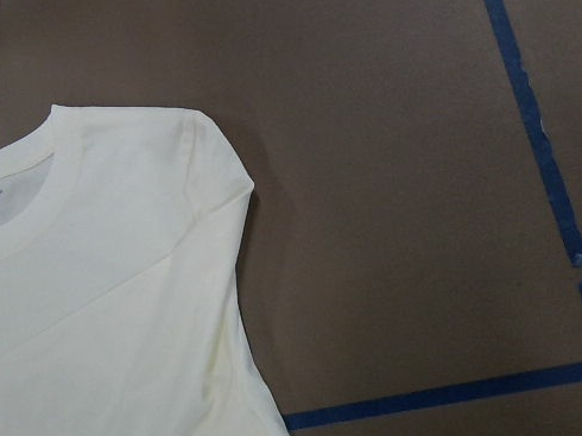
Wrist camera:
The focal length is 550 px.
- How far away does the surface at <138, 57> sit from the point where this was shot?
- 16.4 in.
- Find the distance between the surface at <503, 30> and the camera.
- 13.1 in.
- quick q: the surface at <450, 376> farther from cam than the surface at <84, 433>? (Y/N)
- N.
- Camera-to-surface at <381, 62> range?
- 13.9 in.
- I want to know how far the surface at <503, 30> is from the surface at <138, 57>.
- 10.2 in.
